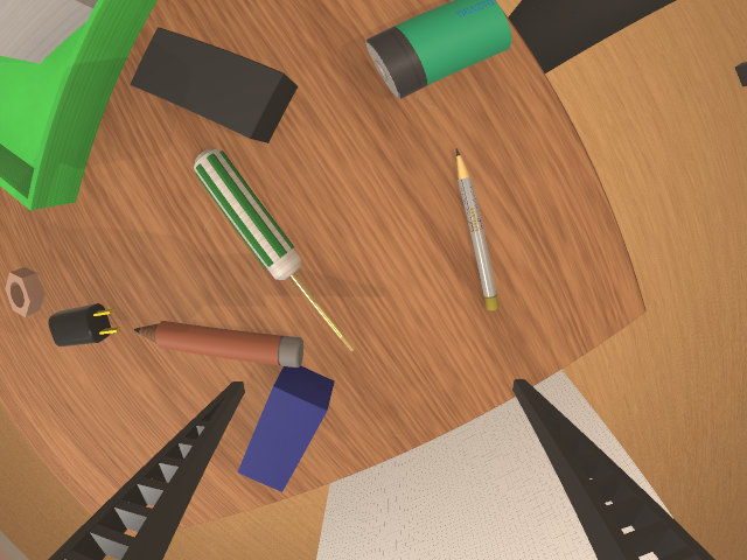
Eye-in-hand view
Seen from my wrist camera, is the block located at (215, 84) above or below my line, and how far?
Up by 11.2 cm.
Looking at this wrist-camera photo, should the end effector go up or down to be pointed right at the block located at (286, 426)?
Down.
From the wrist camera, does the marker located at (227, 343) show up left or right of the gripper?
Left.
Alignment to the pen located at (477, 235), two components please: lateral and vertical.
Right by 5.0 cm; up by 3.7 cm.
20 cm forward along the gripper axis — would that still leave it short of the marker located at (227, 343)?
Nope.
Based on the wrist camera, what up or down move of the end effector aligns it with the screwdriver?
Up by 4.4 cm.
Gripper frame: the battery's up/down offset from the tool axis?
Up by 12.5 cm.
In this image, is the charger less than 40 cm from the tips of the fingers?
Yep.
